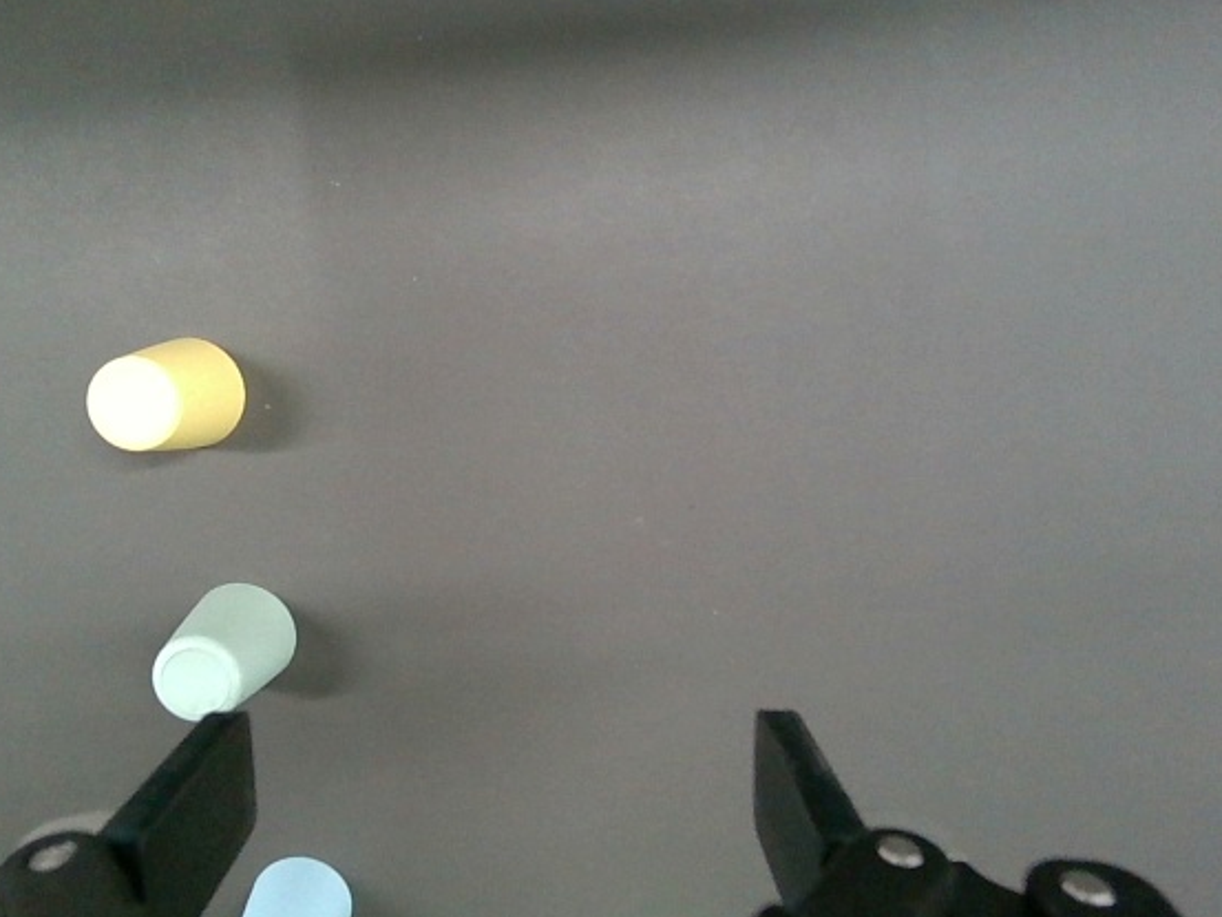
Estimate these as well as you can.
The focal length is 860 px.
1. How far does the yellow cup extend at its longest? Report lengths in inches.
Approximately 4.0 in.
